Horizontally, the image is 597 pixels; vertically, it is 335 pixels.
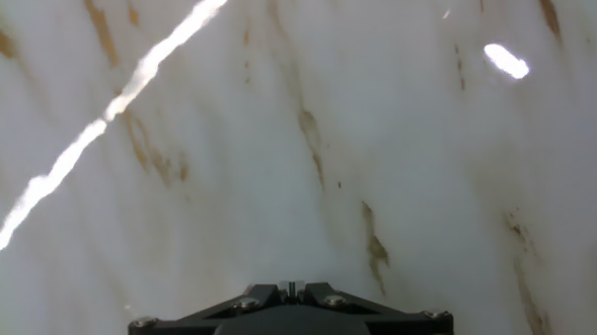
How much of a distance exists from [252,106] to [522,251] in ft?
0.596

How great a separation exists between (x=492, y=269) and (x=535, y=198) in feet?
0.158

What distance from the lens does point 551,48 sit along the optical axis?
0.269 metres

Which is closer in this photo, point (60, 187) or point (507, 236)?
point (507, 236)

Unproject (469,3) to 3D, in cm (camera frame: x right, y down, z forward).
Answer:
(10.3, -9.8, 27.5)

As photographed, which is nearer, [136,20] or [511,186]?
[511,186]

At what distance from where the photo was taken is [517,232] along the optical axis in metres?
0.267

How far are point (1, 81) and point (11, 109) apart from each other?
2.1cm

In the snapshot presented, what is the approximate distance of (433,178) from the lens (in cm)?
27.3

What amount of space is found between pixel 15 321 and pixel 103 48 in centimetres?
18.6

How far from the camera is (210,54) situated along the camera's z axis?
29.1 cm

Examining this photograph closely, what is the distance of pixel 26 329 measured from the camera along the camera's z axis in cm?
29.6

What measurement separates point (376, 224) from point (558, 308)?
0.113 m

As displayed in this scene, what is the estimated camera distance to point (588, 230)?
0.263 meters

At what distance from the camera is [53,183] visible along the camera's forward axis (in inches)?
11.74

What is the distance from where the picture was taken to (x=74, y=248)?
0.295 m

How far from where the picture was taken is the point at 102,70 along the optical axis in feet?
0.977

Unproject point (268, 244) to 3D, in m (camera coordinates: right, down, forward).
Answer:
(-0.019, 0.047, 0.282)

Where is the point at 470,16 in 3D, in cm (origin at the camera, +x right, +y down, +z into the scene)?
(10.3, -9.0, 27.5)

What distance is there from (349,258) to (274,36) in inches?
5.70

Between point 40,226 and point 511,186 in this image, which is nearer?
point 511,186
